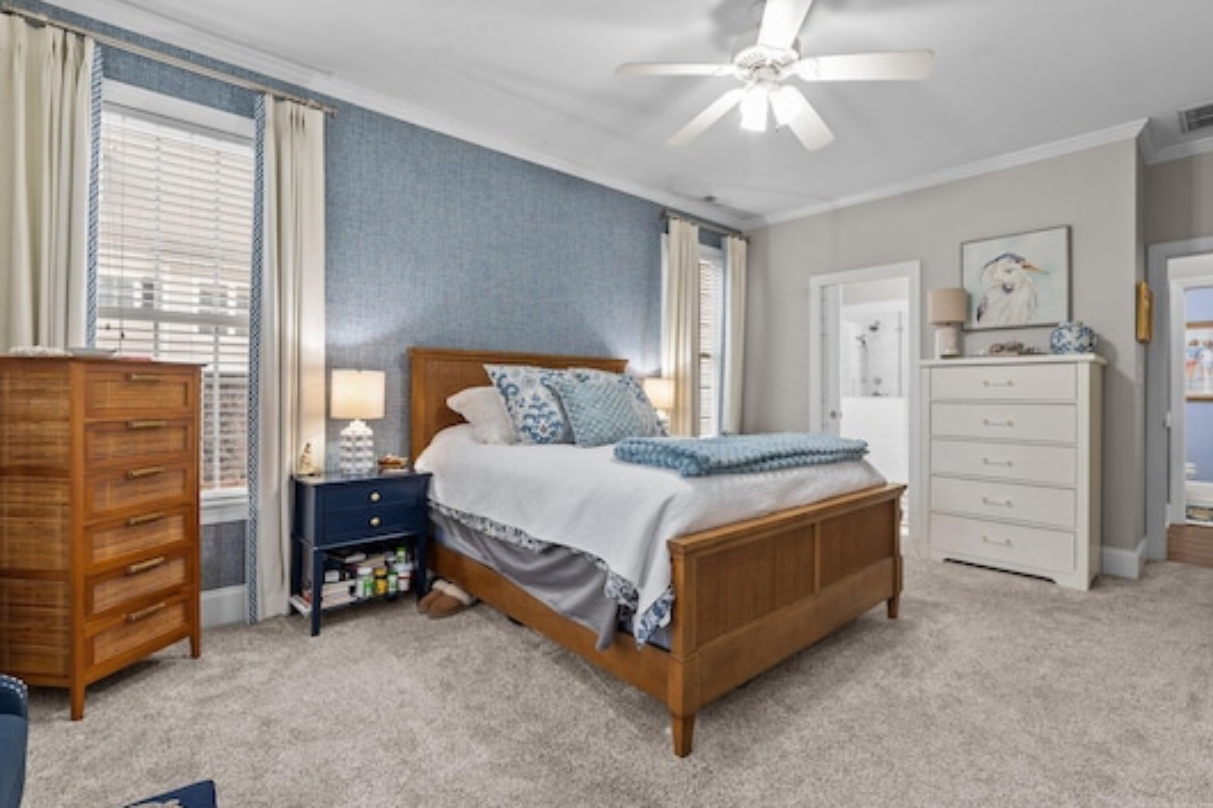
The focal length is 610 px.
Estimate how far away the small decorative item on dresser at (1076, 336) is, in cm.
366.0
